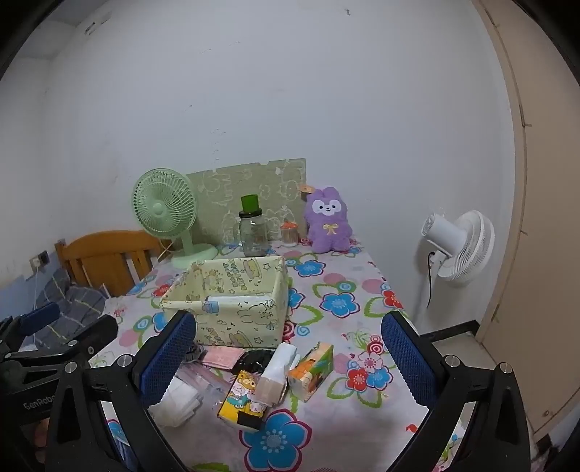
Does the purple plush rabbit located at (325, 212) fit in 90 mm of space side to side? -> No.
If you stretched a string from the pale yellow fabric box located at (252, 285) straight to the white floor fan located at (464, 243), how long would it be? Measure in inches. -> Around 27.0 in.
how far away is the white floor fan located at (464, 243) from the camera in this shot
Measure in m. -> Around 0.583 m.
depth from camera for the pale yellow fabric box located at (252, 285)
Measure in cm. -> Around 45.8 cm.
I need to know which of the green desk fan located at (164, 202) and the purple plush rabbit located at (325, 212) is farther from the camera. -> The purple plush rabbit.
